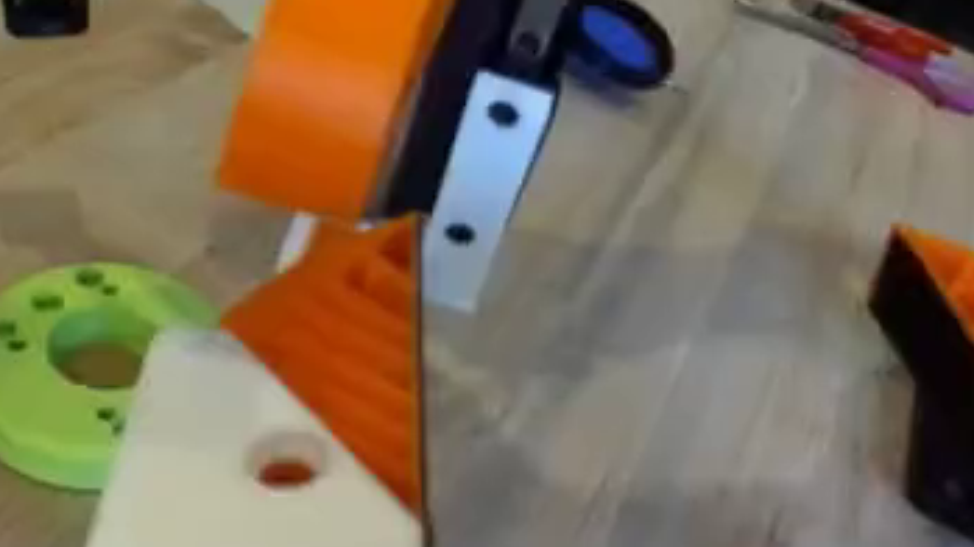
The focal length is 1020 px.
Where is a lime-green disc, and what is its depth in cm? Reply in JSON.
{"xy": [65, 333], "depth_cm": 34.8}
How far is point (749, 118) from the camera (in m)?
0.654
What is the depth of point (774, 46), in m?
0.764
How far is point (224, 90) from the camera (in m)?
0.518
